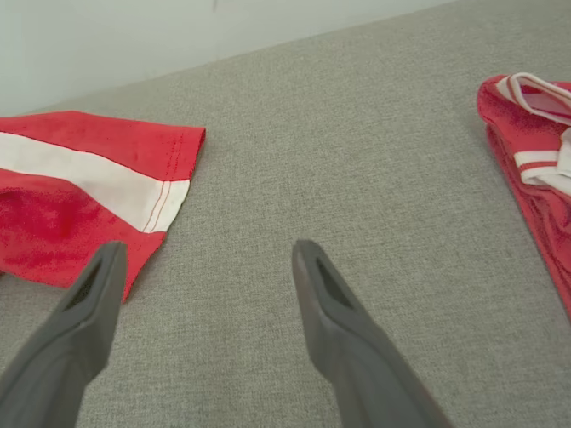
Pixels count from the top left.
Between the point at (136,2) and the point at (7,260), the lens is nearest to the point at (7,260).
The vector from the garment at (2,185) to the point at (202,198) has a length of 10.9 cm.
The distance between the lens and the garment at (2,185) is 19.5 cm.
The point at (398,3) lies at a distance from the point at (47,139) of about 45.0 cm.
